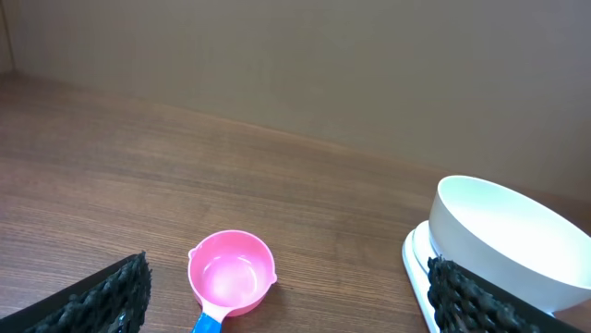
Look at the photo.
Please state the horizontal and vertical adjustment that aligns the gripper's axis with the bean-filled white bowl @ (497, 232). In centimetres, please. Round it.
It's 26 centimetres right and 17 centimetres down in the gripper's frame.
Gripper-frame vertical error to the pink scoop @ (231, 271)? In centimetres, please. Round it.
The up/down offset of the pink scoop @ (231, 271) from the tool axis, in the gripper's own frame, is 14 centimetres down.
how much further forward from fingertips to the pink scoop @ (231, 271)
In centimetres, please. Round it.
Around 14 centimetres to go.
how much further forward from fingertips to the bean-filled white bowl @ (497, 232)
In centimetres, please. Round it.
Around 24 centimetres to go.
